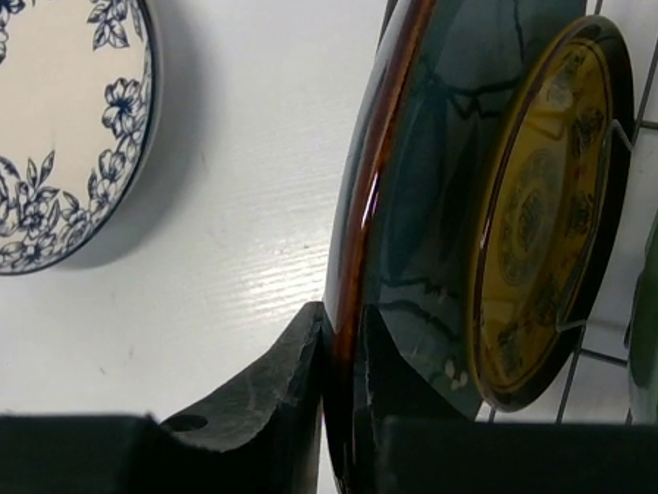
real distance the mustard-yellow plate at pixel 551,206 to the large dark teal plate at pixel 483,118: 3.2 inches
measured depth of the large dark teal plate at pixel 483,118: 6.3 inches
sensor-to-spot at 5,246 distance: 14.8 inches
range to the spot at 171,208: 14.5 inches
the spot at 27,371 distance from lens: 16.3 inches
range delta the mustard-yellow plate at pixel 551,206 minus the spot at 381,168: 4.4 inches
